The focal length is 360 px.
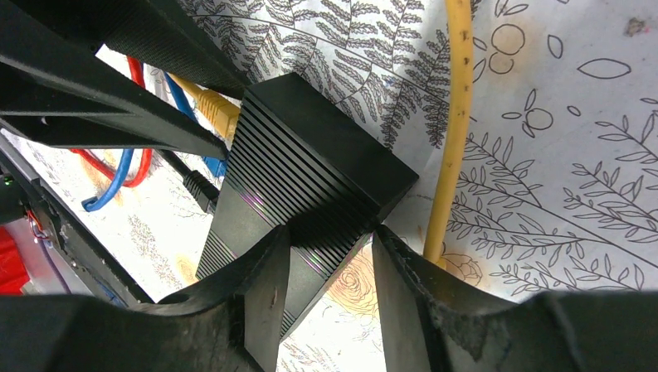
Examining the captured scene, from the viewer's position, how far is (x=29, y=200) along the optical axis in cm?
50.6

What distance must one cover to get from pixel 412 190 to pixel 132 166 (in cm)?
23.2

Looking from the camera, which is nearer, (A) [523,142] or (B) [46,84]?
(A) [523,142]

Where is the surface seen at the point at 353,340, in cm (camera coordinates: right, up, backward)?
(1.3, -8.5, -19.6)

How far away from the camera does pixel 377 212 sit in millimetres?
116

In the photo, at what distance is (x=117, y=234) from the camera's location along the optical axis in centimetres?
36.3

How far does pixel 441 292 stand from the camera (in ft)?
0.255

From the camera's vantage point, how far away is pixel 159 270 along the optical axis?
1.084 ft

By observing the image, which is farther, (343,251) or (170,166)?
(170,166)

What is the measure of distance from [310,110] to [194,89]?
6.8cm

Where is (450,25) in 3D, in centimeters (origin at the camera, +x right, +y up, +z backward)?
(3.5, 4.7, -10.3)

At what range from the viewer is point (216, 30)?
16.6 centimetres

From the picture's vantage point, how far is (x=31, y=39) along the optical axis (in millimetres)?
105

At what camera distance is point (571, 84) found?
0.309 feet

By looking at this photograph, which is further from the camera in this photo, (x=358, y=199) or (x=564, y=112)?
(x=358, y=199)

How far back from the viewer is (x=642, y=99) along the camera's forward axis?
8.7 centimetres

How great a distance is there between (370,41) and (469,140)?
0.156 ft

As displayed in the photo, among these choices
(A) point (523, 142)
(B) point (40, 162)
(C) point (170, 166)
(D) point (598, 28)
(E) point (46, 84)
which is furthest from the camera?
(B) point (40, 162)

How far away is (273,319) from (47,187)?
52.6cm

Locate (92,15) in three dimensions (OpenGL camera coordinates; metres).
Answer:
(-0.097, 0.070, -0.148)

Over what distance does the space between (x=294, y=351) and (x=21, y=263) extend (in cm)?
90.1

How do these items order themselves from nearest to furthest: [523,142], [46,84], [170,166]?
[523,142], [46,84], [170,166]

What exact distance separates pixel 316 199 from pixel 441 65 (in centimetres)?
6.1
